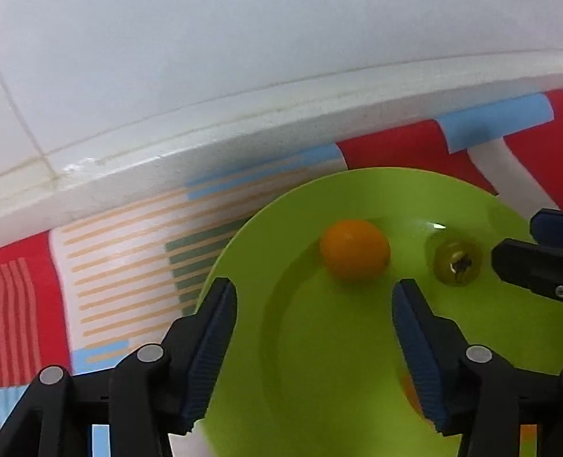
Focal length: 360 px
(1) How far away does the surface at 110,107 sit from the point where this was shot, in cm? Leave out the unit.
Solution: 17.6
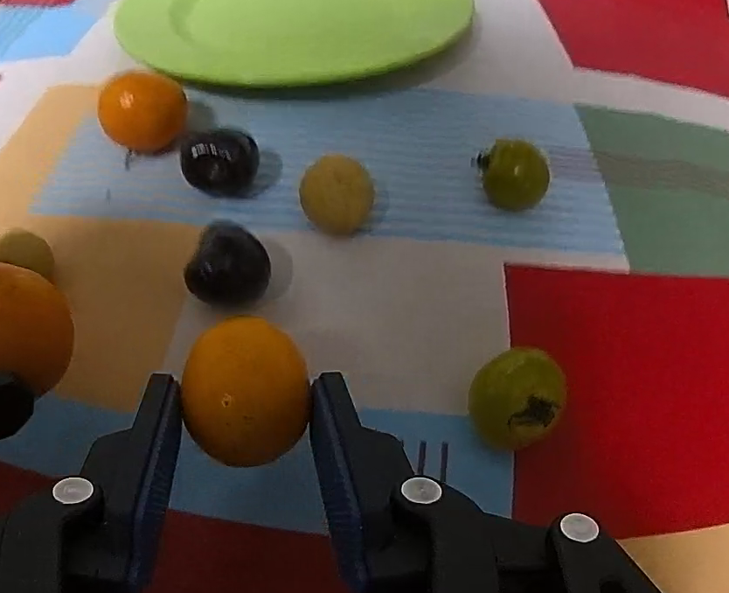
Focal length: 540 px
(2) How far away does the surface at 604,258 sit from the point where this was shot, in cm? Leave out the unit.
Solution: 19.9
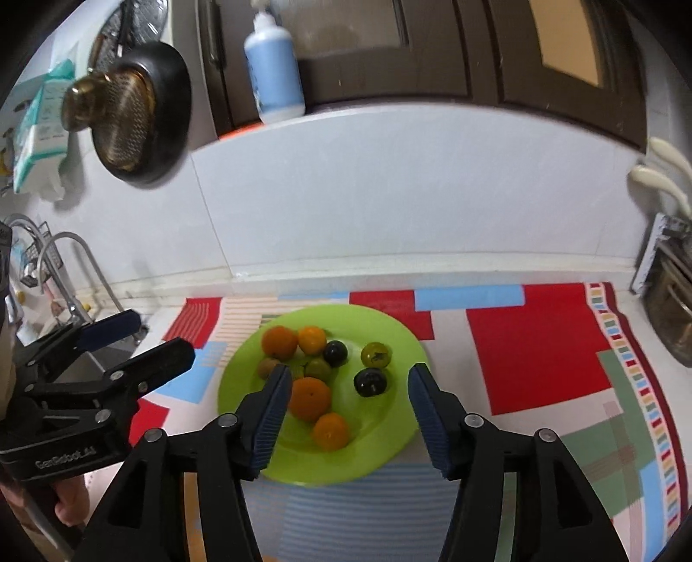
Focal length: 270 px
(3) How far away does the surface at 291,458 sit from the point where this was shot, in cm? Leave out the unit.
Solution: 19.2
